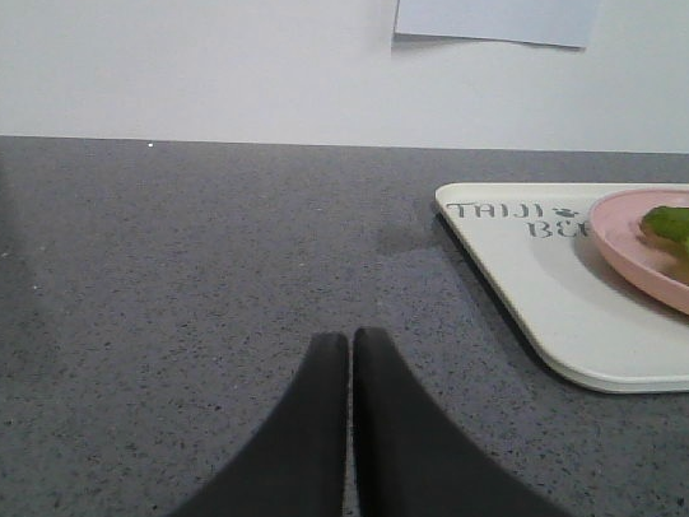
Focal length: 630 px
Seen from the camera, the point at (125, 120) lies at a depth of 64.4 cm.
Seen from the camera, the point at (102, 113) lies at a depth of 63.8 cm.
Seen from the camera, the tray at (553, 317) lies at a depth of 37.0 cm.
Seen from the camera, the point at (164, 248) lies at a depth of 42.5 cm.
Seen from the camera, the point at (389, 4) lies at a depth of 61.3 cm.
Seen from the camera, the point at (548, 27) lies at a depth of 63.6 cm.
